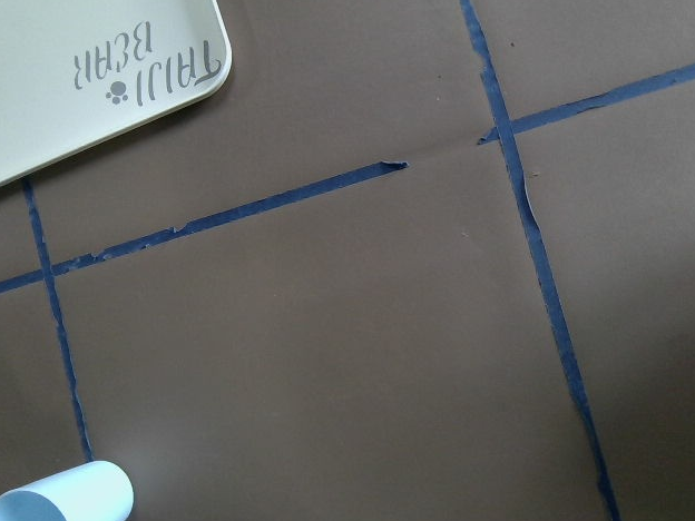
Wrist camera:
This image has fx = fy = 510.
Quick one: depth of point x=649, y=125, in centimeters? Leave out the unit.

34.9

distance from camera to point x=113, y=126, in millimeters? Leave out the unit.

431

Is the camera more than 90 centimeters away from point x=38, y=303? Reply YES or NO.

NO

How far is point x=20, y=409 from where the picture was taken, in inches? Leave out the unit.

17.8

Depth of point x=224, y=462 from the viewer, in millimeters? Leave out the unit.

413

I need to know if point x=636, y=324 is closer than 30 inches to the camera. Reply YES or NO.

YES

